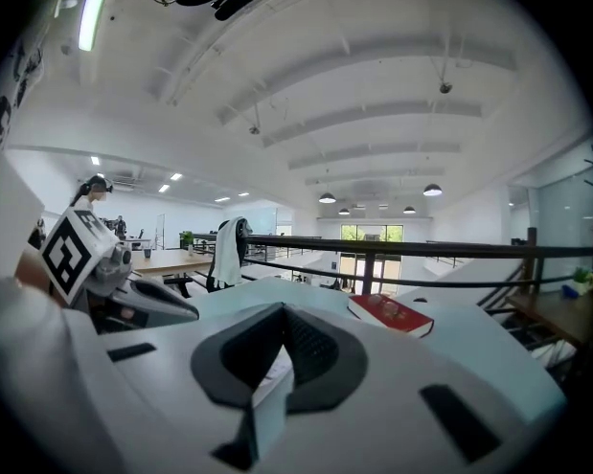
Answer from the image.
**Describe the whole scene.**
A gripper with dark fingers reaches over a pale table in a large white room with an arched, beamed ceiling and hanging lamps. A red book lies on the table, and a dark railing runs behind it with a white cloth hanging nearby. On the left is another device with a black-and-white marker, and a person with dark hair is partly visible behind it.

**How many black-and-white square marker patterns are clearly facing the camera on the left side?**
One

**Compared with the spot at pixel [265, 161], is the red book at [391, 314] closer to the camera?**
yes

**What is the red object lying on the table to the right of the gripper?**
A red book

